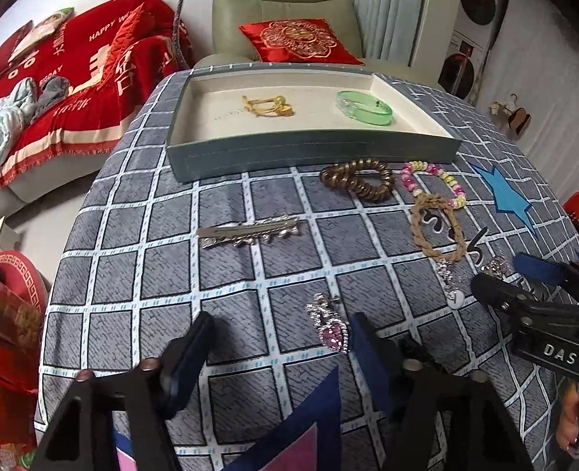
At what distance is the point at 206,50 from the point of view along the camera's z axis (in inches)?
45.69

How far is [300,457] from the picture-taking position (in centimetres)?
7.8

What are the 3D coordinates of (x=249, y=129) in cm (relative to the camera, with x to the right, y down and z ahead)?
(-3.8, -10.6, 22.5)

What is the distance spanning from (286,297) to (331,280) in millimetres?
27

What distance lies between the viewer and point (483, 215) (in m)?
0.19

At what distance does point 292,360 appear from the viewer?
10.9 cm

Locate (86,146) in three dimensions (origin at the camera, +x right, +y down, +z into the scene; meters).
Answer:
(-0.789, -0.371, 0.666)

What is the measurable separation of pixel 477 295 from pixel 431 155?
0.501 feet

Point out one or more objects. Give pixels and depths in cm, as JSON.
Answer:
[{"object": "tabletop", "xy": [239, 267], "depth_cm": 13.9}, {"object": "tray", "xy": [310, 156], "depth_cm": 19.0}]

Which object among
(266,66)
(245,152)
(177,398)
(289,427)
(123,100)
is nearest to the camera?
(177,398)

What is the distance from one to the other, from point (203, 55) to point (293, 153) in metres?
1.57

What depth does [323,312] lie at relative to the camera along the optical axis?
122 mm

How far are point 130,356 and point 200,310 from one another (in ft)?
0.17

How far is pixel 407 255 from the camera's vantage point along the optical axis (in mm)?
151

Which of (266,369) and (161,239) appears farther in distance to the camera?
(161,239)

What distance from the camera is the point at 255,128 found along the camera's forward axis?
227mm

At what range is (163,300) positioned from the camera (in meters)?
0.12

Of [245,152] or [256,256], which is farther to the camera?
[245,152]
